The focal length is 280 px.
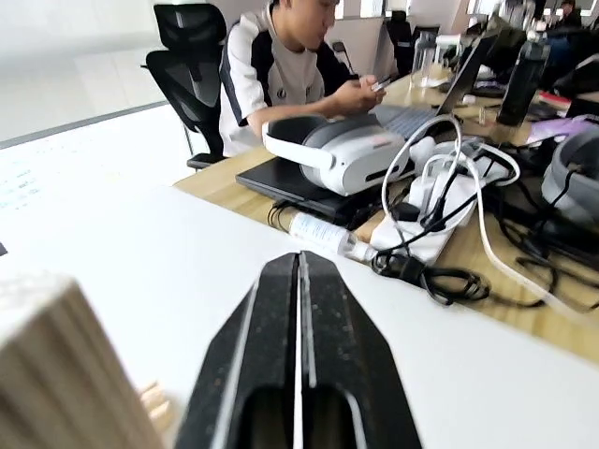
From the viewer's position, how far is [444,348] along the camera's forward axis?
0.947 feet

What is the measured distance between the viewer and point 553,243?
0.415m

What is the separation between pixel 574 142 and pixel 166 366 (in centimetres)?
69.2

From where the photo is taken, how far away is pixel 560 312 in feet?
1.089

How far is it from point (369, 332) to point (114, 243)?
0.479 meters

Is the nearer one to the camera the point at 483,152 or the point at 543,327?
the point at 543,327

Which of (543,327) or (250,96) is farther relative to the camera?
(250,96)

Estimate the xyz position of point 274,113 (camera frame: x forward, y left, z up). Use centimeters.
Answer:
(91.0, 7.8, 40.8)

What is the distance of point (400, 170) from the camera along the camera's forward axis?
1.721 feet

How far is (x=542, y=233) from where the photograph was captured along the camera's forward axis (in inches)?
17.18

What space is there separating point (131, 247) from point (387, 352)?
459 millimetres

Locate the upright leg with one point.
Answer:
(66, 373)

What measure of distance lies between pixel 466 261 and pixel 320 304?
0.406 meters

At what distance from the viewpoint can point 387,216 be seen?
440mm

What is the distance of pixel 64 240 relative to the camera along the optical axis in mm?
447

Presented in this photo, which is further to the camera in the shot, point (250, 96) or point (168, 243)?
point (250, 96)

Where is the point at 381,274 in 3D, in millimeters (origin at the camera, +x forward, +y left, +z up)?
(369, -107, -44)

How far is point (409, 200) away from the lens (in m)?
0.433
